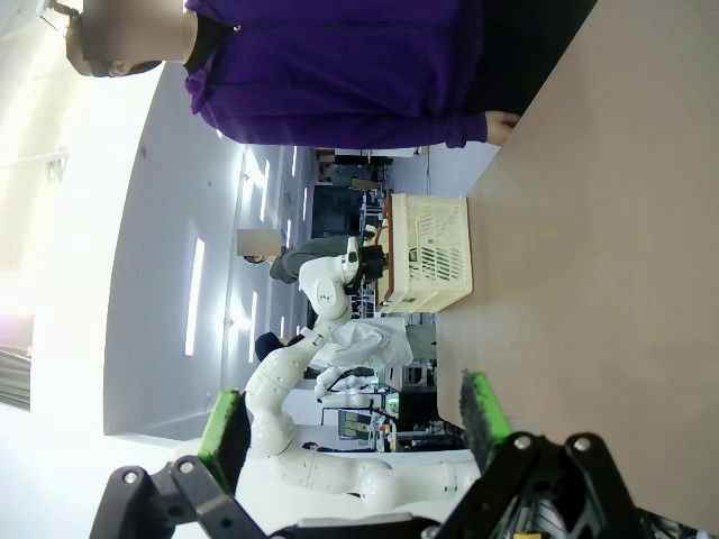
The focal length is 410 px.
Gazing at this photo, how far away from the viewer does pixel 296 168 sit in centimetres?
510.3

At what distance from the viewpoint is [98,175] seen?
2.115 m

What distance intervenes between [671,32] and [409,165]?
4625 mm

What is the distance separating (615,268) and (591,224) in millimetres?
78

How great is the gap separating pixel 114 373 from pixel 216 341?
4.997 ft

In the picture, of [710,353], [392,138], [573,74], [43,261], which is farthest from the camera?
[43,261]

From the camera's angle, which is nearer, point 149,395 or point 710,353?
point 710,353

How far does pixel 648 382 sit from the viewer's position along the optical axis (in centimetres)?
34.2

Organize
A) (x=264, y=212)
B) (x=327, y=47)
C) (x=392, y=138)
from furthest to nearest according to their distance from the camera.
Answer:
(x=264, y=212) > (x=392, y=138) > (x=327, y=47)

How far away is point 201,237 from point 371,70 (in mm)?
2933

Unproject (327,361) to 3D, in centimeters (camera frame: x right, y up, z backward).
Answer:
(-15.8, -39.9, -193.6)

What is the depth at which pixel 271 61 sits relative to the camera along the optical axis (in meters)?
0.661

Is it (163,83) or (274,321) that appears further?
(274,321)

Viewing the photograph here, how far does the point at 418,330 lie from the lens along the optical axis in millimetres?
2062

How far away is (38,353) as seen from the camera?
183.6 cm

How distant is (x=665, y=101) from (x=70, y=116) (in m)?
3.114

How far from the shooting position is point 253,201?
4.461 metres

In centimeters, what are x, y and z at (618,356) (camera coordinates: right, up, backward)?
(30.1, -9.1, -40.4)

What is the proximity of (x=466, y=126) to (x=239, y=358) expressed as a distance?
3833 mm

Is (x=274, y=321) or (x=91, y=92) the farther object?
(x=274, y=321)

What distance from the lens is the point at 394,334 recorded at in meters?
2.006

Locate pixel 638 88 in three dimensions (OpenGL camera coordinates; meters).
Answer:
(0.305, 0.209, -0.338)

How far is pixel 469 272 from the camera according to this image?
971 mm
